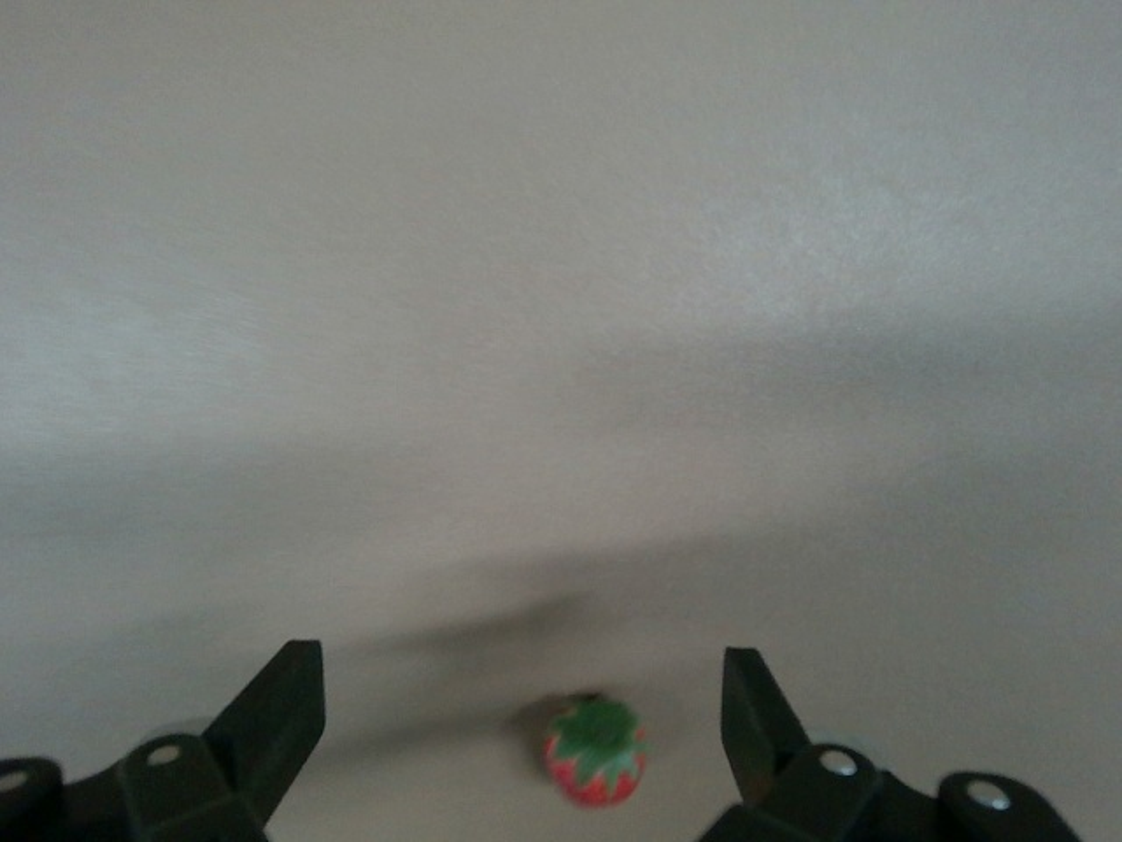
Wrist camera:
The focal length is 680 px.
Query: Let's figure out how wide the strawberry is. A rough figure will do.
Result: 3 cm
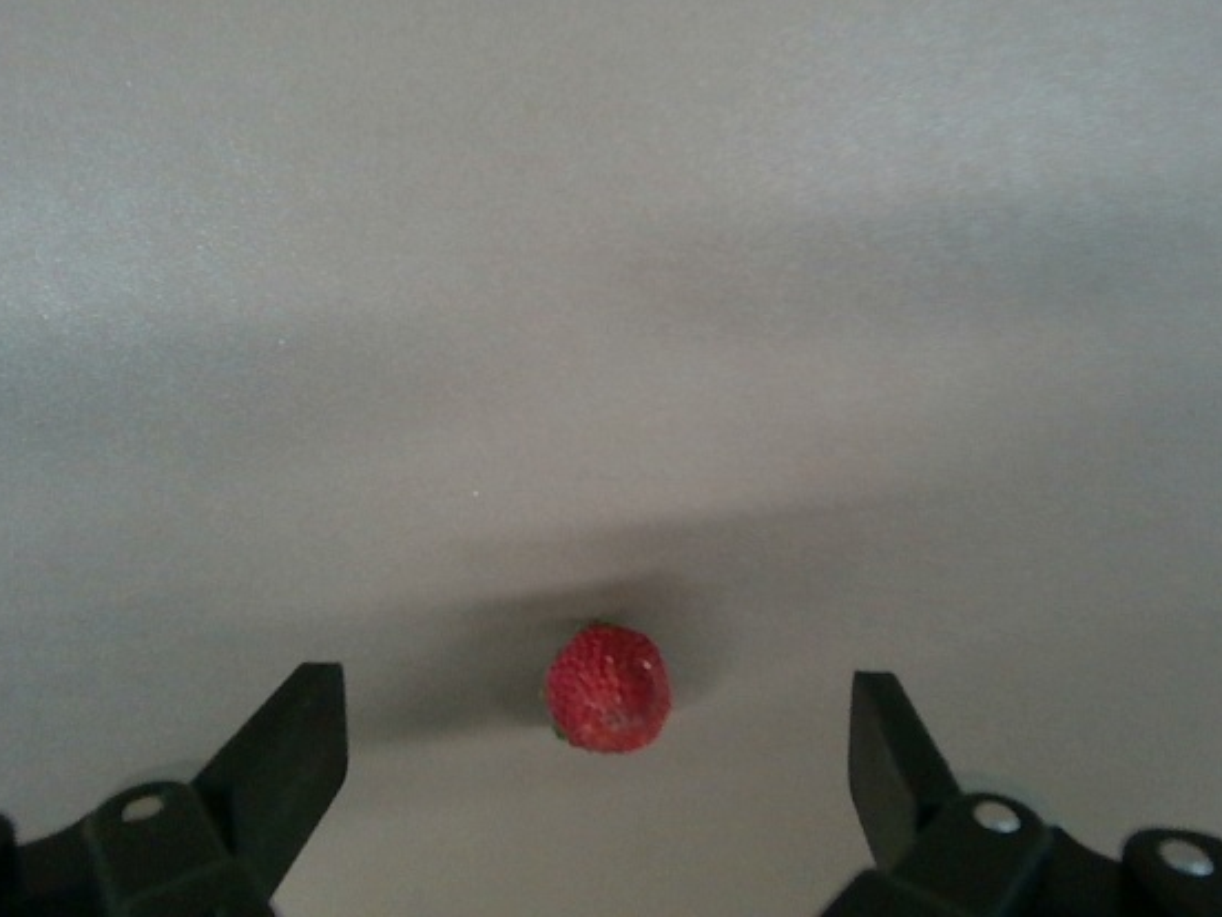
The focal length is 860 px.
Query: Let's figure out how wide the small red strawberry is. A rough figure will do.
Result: 3 cm
